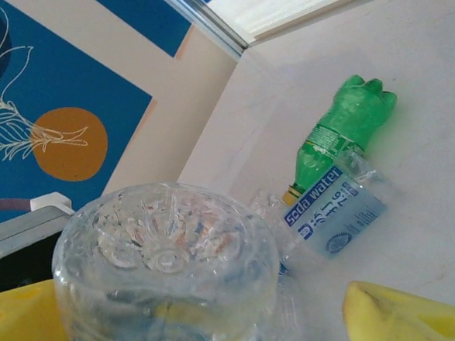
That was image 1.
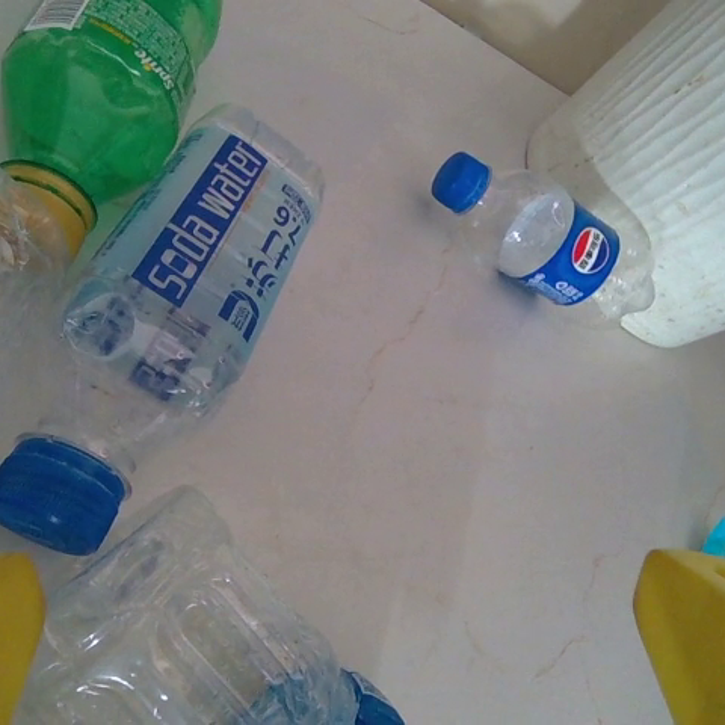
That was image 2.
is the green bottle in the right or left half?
left

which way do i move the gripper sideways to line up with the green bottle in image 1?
right

